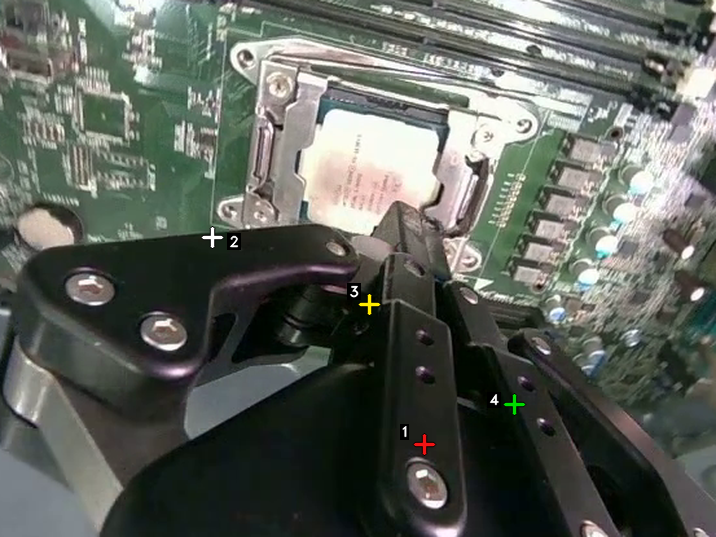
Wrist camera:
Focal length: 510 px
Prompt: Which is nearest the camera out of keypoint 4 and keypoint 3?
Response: keypoint 4

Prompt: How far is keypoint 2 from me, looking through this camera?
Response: 0.10 m

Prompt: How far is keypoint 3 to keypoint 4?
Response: 0.04 m

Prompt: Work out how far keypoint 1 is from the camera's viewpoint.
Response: 0.07 m

